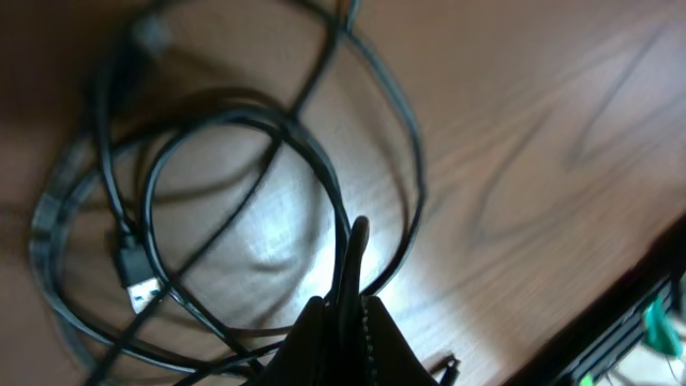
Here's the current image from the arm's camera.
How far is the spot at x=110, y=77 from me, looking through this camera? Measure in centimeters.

13.1 cm

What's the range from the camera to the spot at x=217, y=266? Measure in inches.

6.6 in

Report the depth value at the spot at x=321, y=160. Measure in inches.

6.8 in

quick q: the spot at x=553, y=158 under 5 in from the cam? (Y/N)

N

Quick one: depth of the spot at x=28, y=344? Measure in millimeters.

146 mm

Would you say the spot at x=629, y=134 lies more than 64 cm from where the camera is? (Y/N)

N

